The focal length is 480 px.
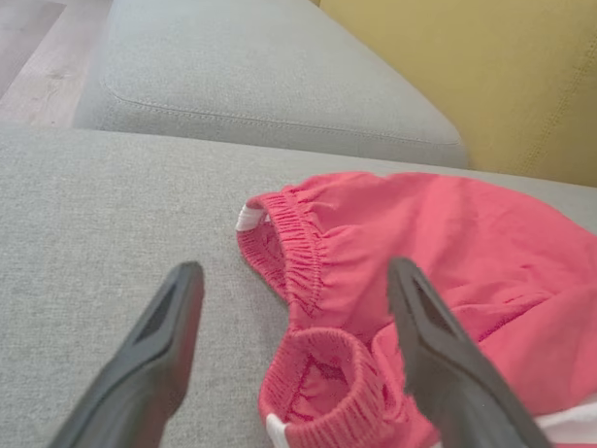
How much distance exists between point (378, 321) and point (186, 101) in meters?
0.446

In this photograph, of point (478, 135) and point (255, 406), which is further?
point (478, 135)

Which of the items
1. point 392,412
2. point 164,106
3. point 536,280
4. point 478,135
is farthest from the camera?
point 478,135

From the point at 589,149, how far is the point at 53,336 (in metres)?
0.730

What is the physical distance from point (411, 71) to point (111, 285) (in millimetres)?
872

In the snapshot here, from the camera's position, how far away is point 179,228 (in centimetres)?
29.4

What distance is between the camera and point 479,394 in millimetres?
71

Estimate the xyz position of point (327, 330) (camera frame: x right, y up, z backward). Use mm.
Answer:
(11, -42, -188)

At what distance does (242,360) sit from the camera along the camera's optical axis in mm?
223

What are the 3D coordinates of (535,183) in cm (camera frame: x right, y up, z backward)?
(26.7, 4.6, -53.8)

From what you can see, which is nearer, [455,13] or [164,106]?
[164,106]

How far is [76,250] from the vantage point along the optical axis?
0.848 ft

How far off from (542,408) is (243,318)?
148mm

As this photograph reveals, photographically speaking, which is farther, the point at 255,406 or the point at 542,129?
the point at 542,129

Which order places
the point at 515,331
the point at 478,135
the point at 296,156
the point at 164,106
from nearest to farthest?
the point at 515,331 < the point at 296,156 < the point at 164,106 < the point at 478,135

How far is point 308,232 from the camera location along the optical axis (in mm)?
234

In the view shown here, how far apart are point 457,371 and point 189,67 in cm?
62.7

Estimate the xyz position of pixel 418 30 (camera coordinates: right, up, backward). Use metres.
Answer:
(0.243, 0.390, -0.965)

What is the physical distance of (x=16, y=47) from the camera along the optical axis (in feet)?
5.009

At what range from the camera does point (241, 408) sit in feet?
0.667

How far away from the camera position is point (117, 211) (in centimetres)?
29.8

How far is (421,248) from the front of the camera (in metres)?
0.292
